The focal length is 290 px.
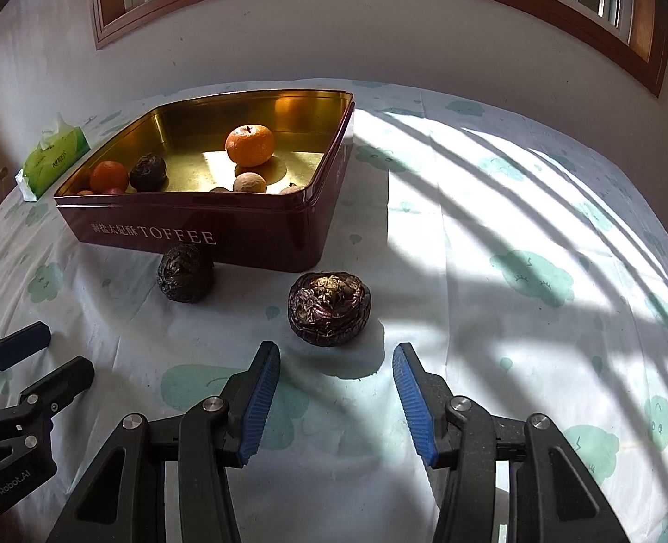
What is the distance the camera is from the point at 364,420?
10.7cm

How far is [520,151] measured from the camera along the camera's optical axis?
0.274 m

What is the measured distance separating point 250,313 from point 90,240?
0.171 metres

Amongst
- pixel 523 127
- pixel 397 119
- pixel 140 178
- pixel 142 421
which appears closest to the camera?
pixel 142 421

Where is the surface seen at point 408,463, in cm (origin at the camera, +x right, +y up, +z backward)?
(3.1, -7.8, -9.5)

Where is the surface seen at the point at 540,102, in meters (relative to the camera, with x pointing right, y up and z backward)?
(0.436, 0.361, -0.402)

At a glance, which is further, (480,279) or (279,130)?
(279,130)

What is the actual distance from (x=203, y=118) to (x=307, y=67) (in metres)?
0.361

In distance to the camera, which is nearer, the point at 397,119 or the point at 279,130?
the point at 279,130

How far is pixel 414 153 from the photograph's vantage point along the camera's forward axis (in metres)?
0.244

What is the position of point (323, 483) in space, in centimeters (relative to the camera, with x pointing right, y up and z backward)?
(-0.4, -8.4, -9.0)

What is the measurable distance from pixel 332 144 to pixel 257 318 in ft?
0.341

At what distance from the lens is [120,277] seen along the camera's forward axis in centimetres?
15.3

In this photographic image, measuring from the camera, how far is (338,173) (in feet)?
0.604

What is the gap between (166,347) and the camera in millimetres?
125

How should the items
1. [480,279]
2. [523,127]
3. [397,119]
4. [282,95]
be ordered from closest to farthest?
[480,279] < [282,95] < [397,119] < [523,127]

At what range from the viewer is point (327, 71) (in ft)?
1.613

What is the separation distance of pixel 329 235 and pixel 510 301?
0.117 m

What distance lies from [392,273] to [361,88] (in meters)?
0.358

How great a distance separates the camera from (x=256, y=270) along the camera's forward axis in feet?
0.517

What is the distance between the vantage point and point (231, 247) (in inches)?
5.85

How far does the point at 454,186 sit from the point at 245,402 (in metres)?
0.214

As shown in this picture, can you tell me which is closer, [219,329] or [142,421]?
[142,421]
